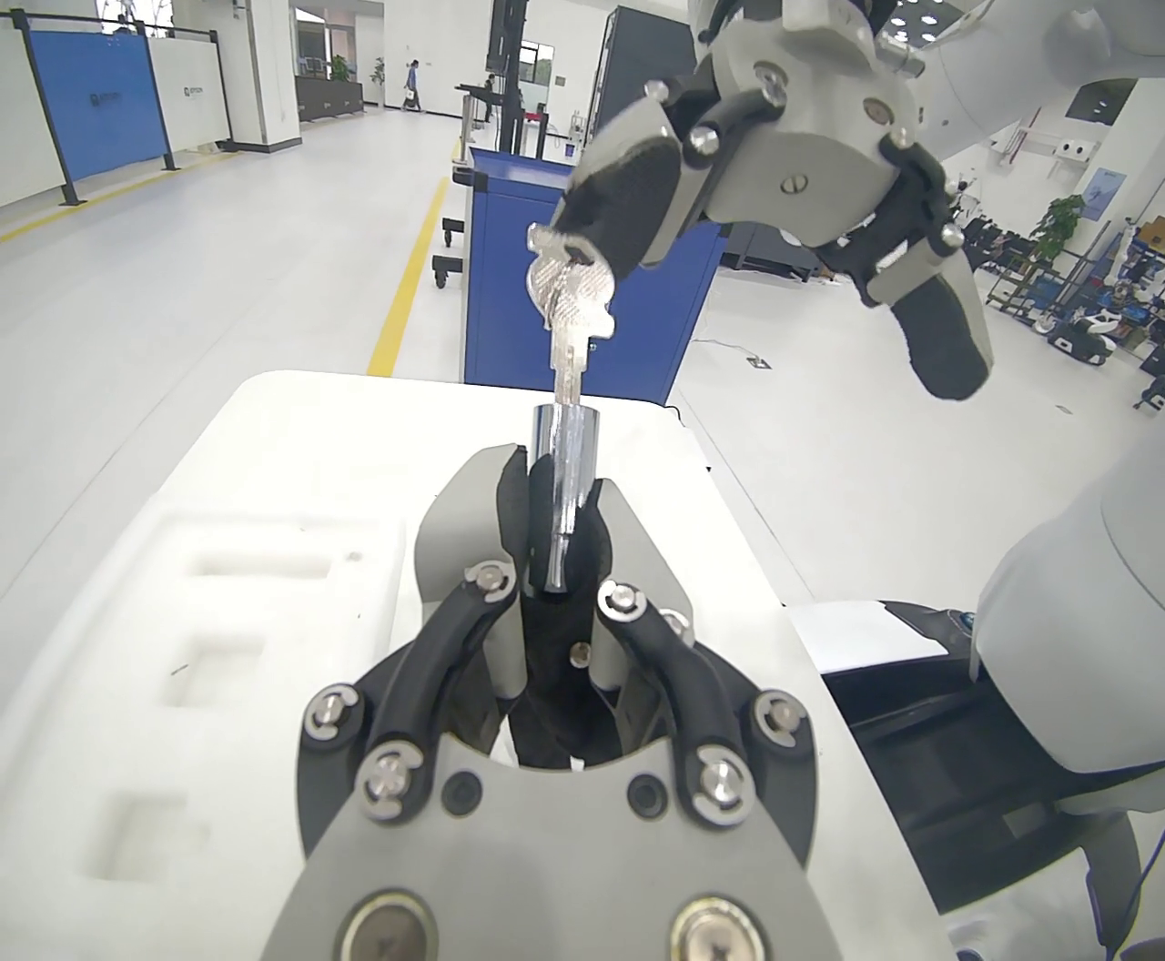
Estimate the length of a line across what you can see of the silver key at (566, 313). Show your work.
Real span ~ 2.2 cm
Endpoints: (541, 313), (611, 315)
Apparent span = sqrt((611 - 541)**2 + (315 - 313)**2) = 70 px
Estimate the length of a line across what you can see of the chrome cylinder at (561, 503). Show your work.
Real span ~ 4.9 cm
Endpoints: (557, 593), (566, 404)
Apparent span = sqrt((566 - 557)**2 + (593 - 404)**2) = 189 px
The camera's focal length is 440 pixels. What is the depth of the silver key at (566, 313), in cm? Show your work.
Depth = focal length * real span / apparent span = 440 * 2.2 / 70 = 13.8 cm
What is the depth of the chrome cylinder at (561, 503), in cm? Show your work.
Depth = focal length * real span / apparent span = 440 * 4.9 / 189 = 11.4 cm
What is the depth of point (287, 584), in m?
0.32
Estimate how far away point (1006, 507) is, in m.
1.89
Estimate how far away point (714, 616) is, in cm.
40.2
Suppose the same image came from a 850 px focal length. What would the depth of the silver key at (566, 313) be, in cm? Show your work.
Depth = focal length * real span / apparent span = 850 * 2.2 / 70 = 26.7 cm
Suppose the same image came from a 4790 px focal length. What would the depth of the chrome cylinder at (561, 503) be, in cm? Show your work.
Depth = focal length * real span / apparent span = 4790 * 4.9 / 189 = 124.2 cm
